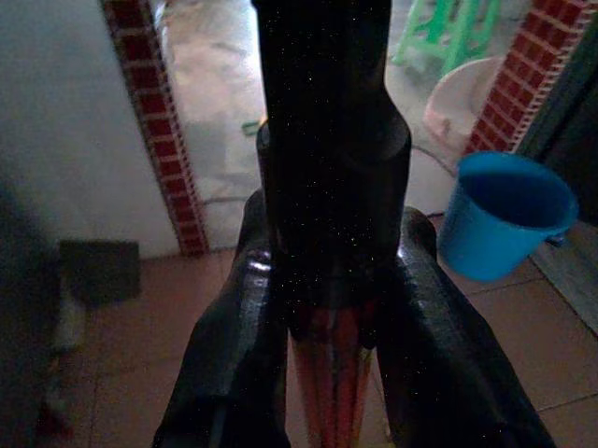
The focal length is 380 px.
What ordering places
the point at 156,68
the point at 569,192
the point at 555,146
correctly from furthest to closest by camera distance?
the point at 555,146
the point at 569,192
the point at 156,68

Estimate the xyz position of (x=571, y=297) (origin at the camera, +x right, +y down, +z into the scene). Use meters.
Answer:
(0.697, 0.195, 0.988)

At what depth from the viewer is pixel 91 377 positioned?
0.83 metres

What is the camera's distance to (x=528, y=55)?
3.231 feet

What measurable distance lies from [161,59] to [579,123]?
1.05m

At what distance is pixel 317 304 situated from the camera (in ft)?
0.26

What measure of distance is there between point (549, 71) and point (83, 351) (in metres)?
1.29

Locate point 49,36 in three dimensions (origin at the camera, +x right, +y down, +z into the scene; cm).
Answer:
(-39.5, -29.0, 59.5)

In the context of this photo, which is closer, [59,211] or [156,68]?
[156,68]

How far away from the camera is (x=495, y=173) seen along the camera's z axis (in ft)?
3.28

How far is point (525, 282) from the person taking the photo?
1.02 metres

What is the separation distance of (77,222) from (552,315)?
1186 mm

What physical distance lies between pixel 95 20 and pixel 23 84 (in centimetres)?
17.7

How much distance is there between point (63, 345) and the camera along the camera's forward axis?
0.85m

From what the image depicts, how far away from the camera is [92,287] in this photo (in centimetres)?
91.6

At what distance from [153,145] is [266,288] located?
0.77 meters

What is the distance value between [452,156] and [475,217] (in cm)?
55.3

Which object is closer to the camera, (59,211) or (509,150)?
(59,211)

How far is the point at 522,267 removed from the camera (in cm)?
105.6

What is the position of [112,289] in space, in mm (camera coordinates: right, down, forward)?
(-468, 166, 935)

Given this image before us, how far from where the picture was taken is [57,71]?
63.5 centimetres

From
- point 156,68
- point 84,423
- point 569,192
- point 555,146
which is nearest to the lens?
point 156,68
